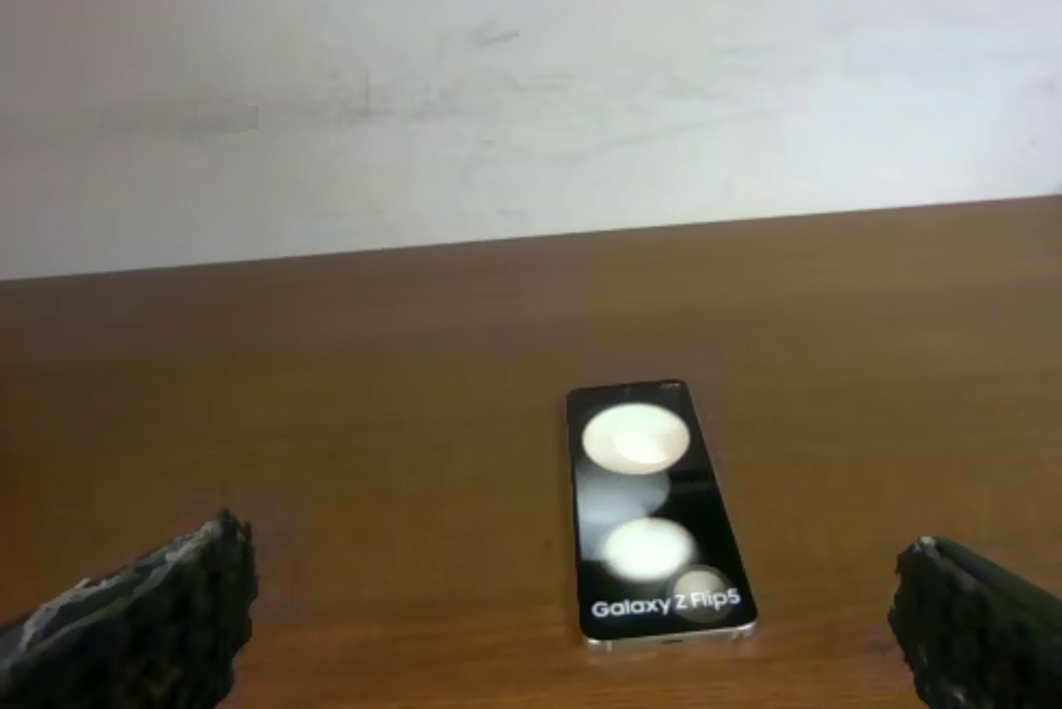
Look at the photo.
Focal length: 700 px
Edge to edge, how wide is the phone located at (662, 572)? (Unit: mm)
About 69 mm
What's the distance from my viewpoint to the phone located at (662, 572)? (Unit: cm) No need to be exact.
About 30 cm
